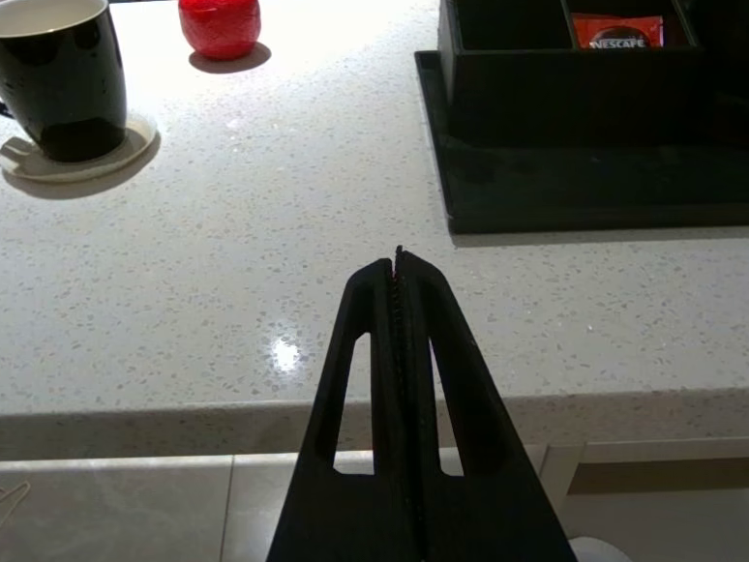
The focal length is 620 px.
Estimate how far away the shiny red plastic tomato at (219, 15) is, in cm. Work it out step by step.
Real size ≈ 6.9 cm
Opposite edges: (181, 20), (259, 11)
Size in pixels = √((259 − 181)² + (20 − 11)²) = 79 px
Distance = focal length × real size ÷ size in pixels = 620 × 6.9 ÷ 79 = 54.2 cm
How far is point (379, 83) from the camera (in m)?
0.52
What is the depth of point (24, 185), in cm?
43.0
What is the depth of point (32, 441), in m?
0.29
